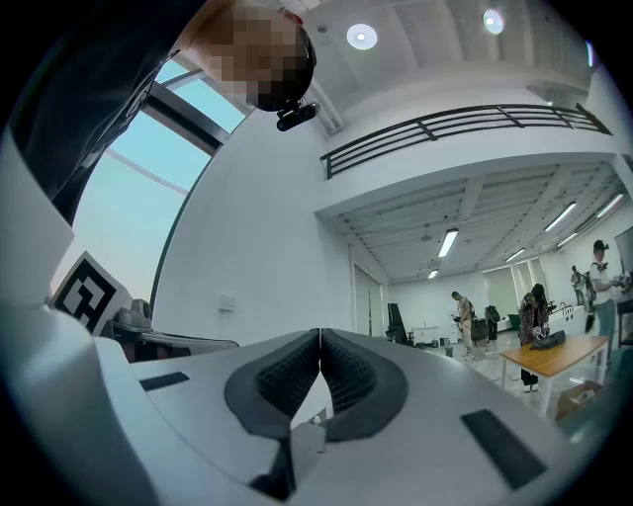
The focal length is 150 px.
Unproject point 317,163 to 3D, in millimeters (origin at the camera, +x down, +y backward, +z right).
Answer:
(-1502, -2173, -46)

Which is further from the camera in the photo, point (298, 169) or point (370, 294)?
point (370, 294)

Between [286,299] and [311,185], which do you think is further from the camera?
[311,185]

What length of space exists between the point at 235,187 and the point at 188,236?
489 mm

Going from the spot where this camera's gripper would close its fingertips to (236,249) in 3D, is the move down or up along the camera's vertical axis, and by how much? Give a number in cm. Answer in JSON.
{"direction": "up", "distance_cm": 9.5}

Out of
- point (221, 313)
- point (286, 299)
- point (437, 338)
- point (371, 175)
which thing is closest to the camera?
point (221, 313)

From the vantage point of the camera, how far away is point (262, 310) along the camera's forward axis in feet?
3.042

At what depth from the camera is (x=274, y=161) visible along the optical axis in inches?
51.19

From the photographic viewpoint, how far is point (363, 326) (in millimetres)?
3155

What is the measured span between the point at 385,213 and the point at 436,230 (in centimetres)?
126.8

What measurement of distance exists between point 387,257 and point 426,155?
2809 millimetres

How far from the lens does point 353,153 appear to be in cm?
201.3

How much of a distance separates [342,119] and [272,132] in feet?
6.795

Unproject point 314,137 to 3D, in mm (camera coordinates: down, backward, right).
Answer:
(-2159, -2284, -124)

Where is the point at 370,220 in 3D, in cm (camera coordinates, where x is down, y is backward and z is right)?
(-57.1, -229.0, 79.7)

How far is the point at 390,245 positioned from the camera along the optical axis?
3081 millimetres

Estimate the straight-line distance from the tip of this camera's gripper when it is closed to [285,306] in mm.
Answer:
1088

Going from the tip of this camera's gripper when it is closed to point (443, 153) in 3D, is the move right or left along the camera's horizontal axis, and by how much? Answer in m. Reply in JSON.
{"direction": "right", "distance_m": 1.231}

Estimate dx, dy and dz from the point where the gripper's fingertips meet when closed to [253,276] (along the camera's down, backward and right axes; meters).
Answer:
(0.079, -0.819, -0.436)

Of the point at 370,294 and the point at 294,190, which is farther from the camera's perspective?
the point at 370,294

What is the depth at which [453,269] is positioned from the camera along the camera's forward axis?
443.4 centimetres

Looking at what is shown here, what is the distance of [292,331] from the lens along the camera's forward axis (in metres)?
1.099

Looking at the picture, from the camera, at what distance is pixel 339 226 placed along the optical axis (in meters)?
2.151

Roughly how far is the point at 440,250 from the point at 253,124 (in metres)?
3.484

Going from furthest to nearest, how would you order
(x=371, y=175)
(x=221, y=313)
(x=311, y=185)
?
(x=311, y=185) > (x=371, y=175) > (x=221, y=313)

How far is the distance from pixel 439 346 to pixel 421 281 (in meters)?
2.404

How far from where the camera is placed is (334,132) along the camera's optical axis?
8.825 ft
